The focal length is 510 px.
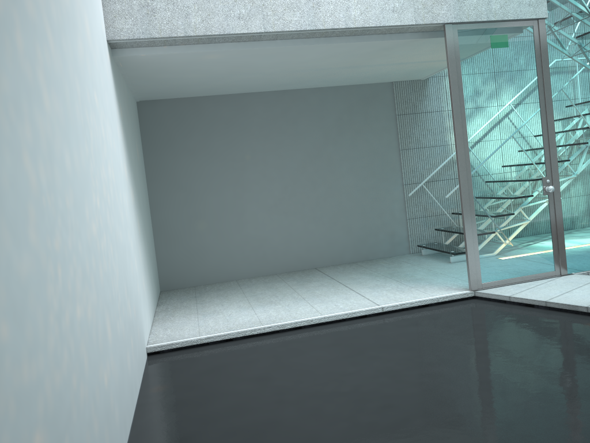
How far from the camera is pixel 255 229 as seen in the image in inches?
220

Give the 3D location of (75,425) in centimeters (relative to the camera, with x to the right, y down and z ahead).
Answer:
(-62, 63, 144)

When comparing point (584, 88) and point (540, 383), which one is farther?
point (584, 88)

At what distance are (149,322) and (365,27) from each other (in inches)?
107

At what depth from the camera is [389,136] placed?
19.3ft

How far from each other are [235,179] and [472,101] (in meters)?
2.62

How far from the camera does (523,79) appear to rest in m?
4.01

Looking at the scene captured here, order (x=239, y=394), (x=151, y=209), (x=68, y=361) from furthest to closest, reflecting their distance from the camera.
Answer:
1. (x=151, y=209)
2. (x=239, y=394)
3. (x=68, y=361)

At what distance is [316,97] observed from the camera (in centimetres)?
569

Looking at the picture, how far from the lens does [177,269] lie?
5417 millimetres

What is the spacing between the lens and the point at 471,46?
3907mm

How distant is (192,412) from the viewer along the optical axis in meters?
2.48

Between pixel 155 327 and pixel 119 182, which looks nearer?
pixel 119 182

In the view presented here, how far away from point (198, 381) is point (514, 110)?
3060 mm

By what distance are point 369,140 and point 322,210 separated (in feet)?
3.17

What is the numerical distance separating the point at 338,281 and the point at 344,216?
43.2 inches

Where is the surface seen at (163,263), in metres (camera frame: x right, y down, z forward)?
(-1.38, 0.63, 5.38)

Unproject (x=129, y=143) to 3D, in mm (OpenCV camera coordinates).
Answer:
(-1307, -474, 4045)

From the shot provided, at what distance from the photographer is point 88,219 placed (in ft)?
6.54

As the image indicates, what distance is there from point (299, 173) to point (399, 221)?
51.4 inches

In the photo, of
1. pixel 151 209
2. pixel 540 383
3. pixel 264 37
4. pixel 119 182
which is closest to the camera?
pixel 540 383

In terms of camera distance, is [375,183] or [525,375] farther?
[375,183]

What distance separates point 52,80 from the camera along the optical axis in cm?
167
